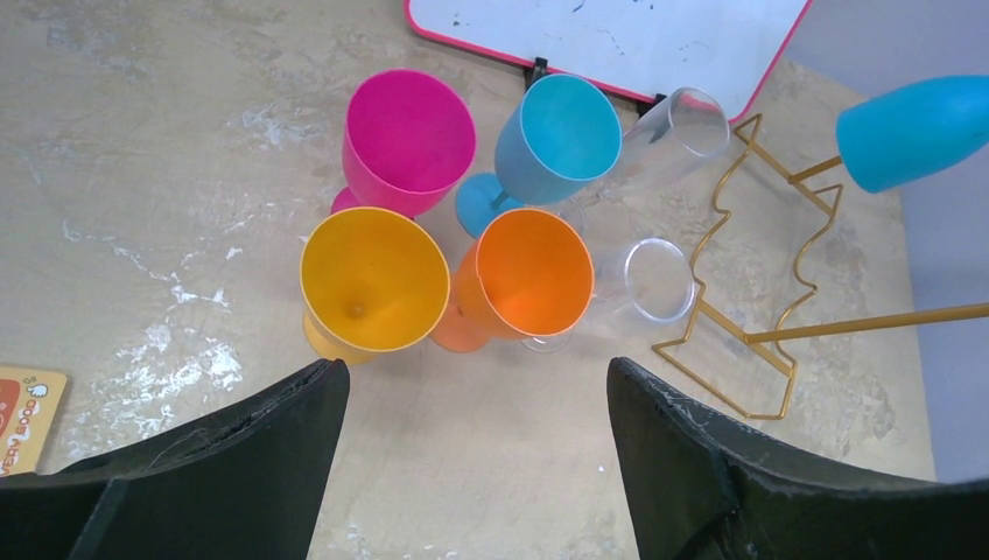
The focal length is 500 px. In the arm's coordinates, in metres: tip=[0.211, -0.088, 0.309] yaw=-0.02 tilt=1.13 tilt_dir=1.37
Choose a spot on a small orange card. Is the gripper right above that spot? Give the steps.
Small orange card: at (32, 387)
Going straight down, the gripper lands at: (358, 402)
Offset right in the picture ≈ -0.216 m
Offset up in the picture ≈ 0.005 m
Picture right, in the arm's axes = (cos(yaw), sin(yaw)) = (cos(-0.02), sin(-0.02)) = (1.000, -0.020)
Picture up, in the arm's axes = (-sin(yaw), cos(yaw)) = (0.020, 1.000)
Move = offset right · picture right + offset up · picture up = -0.216 · (1.000, -0.020) + 0.005 · (0.020, 1.000) = (-0.216, 0.009) m
New position = tip + move = (0.211, -0.088) + (-0.216, 0.009) = (-0.005, -0.079) m
Distance to move = √((-0.216)² + 0.009²) = 0.216 m
Lined up (within 0.02 m)? 0.216 ≥ 0.02, so no
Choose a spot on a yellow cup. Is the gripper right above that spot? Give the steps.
Yellow cup: at (372, 268)
Going straight down, the gripper lands at: (358, 402)
Offset right in the picture ≈ -0.009 m (as if seen from straight overhead; perspective puts the point's pixel right of the landing spot)
Offset up in the picture ≈ 0.088 m
Picture right, in the arm's axes = (cos(yaw), sin(yaw)) = (cos(-0.02), sin(-0.02)) = (1.000, -0.020)
Picture up, in the arm's axes = (-sin(yaw), cos(yaw)) = (0.020, 1.000)
Move = offset right · picture right + offset up · picture up = -0.009 · (1.000, -0.020) + 0.088 · (0.020, 1.000) = (-0.007, 0.088) m
New position = tip + move = (0.211, -0.088) + (-0.007, 0.088) = (0.204, 0.000) m
Distance to move = √((-0.007)² + 0.088²) = 0.088 m
Lined up (within 0.02 m)? 0.088 ≥ 0.02, so no
